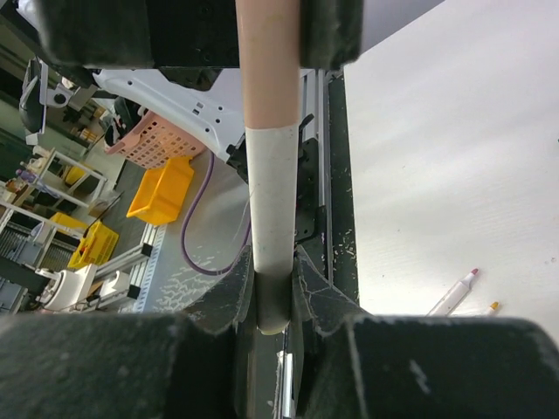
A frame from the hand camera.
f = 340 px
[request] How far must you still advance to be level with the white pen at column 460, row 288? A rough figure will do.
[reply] 0.06 meters
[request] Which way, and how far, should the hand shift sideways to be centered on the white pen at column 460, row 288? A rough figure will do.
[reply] 0.18 meters right
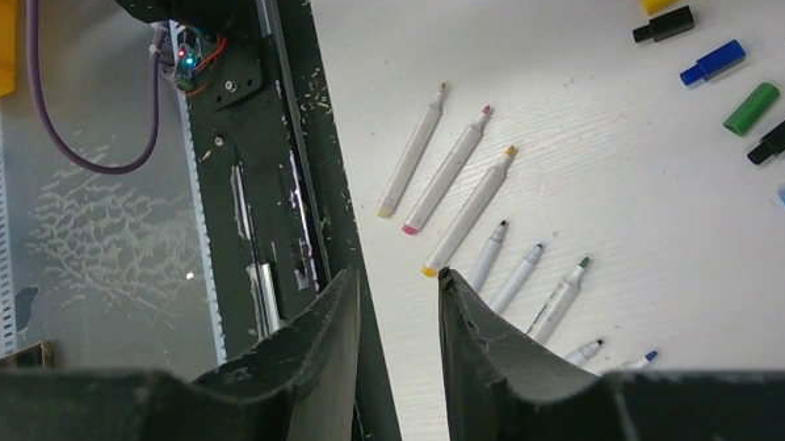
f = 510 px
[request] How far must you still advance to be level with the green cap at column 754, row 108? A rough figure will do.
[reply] 0.15 meters
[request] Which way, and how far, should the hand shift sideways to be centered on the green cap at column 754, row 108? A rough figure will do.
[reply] 0.20 meters right
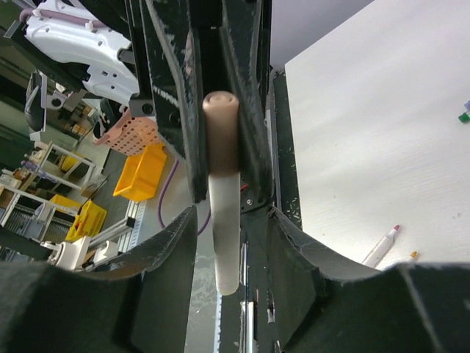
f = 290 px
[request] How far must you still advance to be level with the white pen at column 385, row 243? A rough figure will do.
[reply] 0.07 meters
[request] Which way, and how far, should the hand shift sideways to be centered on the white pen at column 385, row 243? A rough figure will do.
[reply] 0.18 meters right
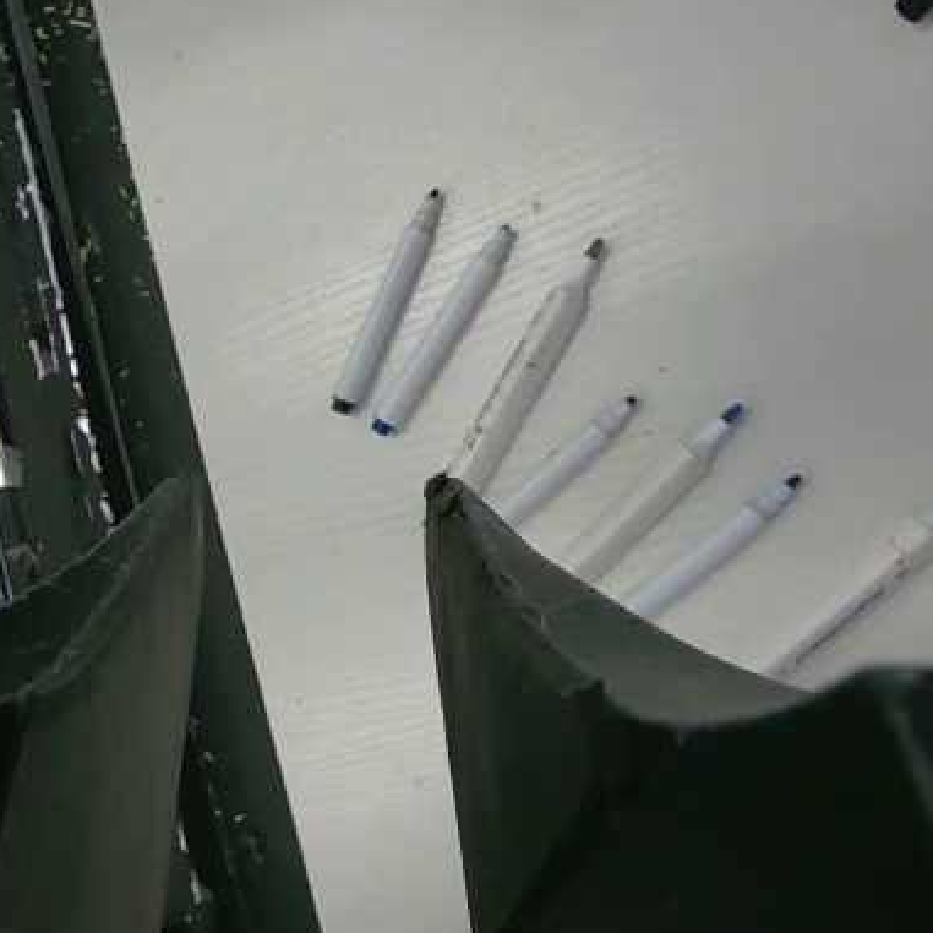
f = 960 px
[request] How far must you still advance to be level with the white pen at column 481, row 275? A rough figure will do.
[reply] 0.15 meters
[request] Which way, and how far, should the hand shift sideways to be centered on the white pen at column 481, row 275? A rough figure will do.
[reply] 0.06 meters right
